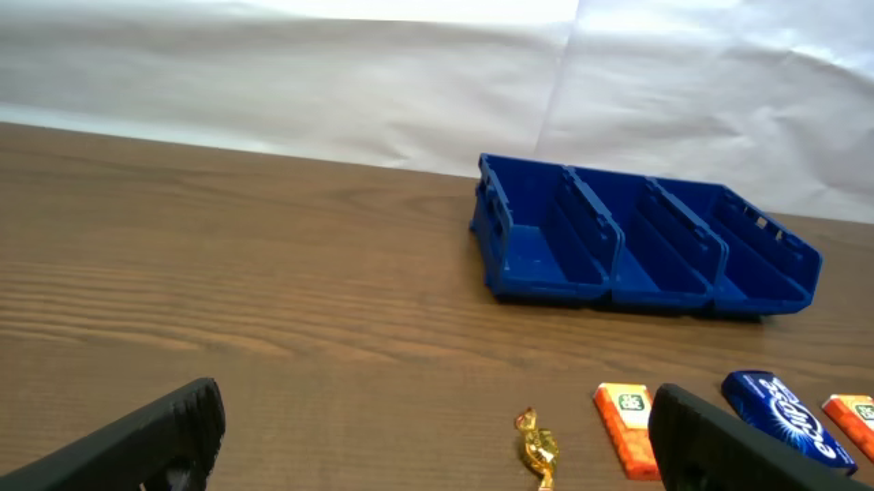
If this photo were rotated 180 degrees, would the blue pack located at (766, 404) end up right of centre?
No
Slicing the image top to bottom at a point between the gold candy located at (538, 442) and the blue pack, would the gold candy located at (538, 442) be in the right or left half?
Left
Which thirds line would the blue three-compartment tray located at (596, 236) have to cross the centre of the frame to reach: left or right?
Left
